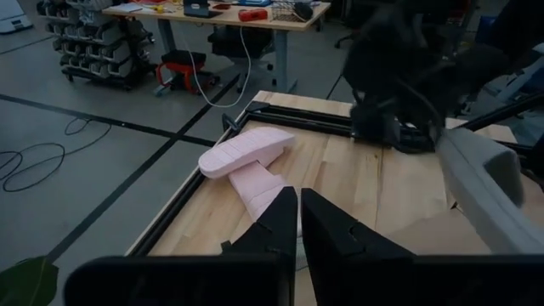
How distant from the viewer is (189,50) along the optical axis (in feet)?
9.56

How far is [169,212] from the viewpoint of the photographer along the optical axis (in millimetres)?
565

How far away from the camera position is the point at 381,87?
29.2 cm

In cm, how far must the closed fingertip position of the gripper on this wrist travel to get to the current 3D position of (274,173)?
55.5

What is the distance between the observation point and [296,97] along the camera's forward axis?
36.83 inches

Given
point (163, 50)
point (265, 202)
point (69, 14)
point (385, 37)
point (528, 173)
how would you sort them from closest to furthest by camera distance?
1. point (385, 37)
2. point (265, 202)
3. point (528, 173)
4. point (69, 14)
5. point (163, 50)

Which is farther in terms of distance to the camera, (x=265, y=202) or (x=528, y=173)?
(x=528, y=173)

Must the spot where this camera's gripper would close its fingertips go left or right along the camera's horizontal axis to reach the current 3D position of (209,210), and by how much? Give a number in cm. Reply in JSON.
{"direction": "left", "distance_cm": 14.6}

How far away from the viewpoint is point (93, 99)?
2.78 meters

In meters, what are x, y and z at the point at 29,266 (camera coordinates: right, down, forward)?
(-0.109, 0.050, 0.122)

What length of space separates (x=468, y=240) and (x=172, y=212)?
57.3cm

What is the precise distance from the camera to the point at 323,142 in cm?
75.3

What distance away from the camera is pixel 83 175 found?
1.92 meters

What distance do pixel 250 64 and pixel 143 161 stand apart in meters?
1.38

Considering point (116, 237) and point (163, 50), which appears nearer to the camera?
point (116, 237)

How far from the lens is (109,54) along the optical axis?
2.69m

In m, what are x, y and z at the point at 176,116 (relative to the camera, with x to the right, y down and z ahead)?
(-0.888, -0.351, 2.503)

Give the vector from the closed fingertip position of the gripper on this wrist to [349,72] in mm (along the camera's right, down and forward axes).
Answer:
(70, -106, 180)

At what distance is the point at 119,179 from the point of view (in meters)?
1.88

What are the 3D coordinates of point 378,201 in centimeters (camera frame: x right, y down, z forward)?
(22.4, 9.9, 58.6)

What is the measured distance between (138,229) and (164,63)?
1.83 metres

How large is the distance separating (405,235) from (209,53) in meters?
3.33

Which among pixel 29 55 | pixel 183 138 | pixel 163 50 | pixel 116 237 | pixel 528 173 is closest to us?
pixel 528 173

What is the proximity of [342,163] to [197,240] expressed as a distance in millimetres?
381

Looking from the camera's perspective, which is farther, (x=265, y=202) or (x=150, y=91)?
(x=150, y=91)

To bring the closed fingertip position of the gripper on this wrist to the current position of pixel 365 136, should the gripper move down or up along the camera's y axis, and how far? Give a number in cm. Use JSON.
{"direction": "up", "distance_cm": 7.1}

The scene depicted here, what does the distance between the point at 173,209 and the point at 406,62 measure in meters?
0.50
